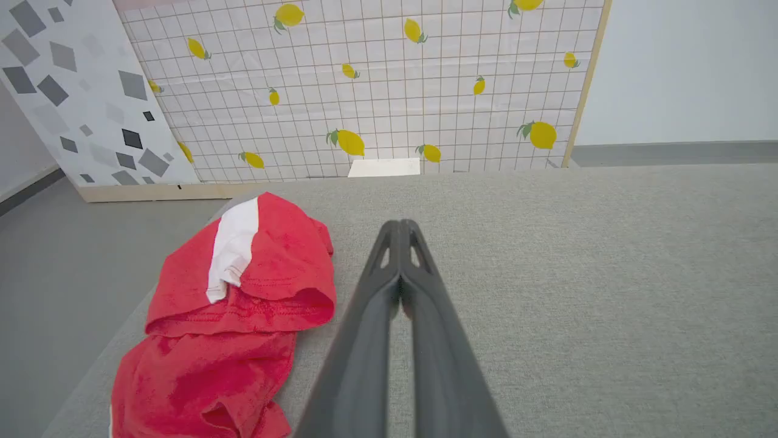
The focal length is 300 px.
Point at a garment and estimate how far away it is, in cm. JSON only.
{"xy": [236, 303], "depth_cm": 22.6}
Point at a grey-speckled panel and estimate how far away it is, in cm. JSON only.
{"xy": [66, 91], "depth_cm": 91.7}
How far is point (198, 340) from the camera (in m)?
0.21
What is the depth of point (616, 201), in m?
0.36
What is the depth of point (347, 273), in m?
0.31
